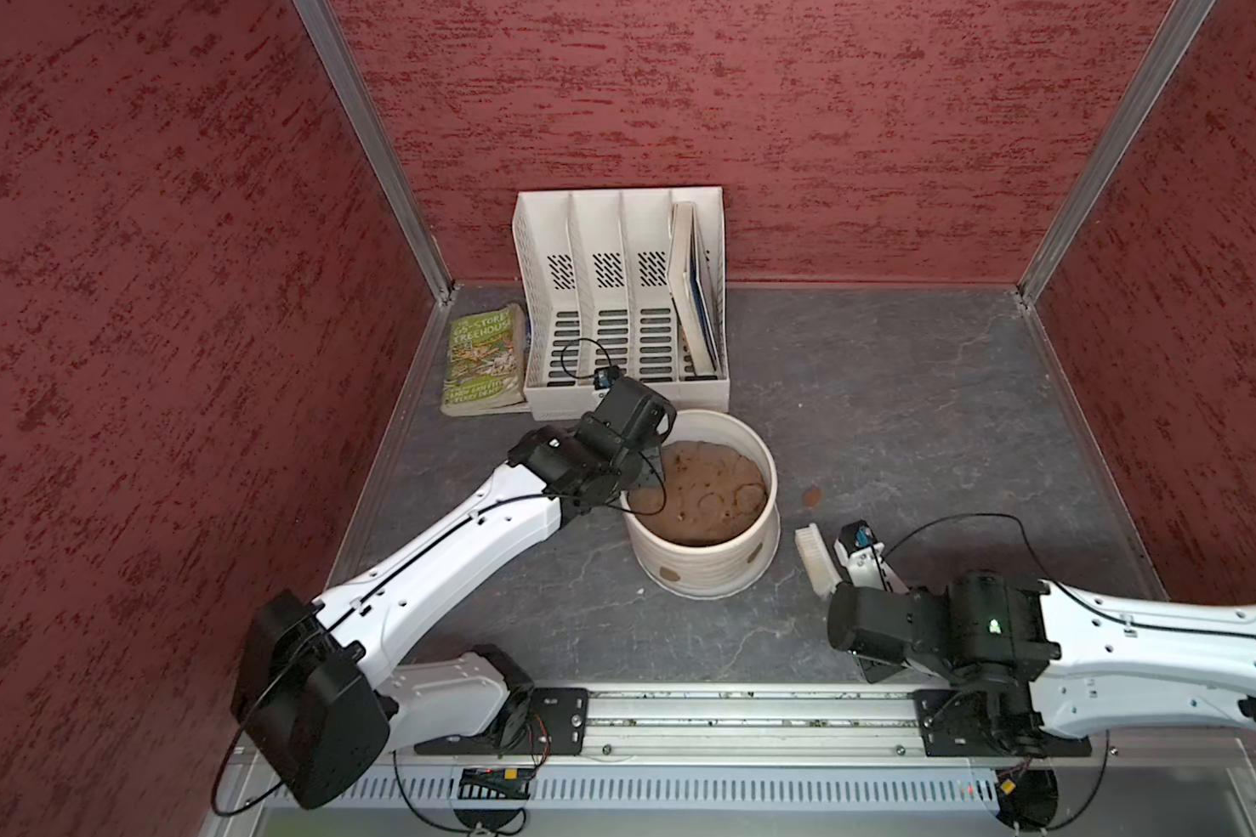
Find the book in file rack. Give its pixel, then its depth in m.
(696, 272), 0.906 m
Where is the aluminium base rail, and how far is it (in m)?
(625, 727), 0.764 m
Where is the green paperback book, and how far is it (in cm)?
(483, 374), 104.8 cm
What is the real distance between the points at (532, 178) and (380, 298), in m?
0.332
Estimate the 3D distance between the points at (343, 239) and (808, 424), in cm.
79.3
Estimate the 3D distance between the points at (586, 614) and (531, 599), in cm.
8.1
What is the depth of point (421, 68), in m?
0.928
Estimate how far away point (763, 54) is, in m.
0.901
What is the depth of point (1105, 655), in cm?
45.8
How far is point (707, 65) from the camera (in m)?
0.916
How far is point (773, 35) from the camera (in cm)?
88.4
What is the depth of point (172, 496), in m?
0.644
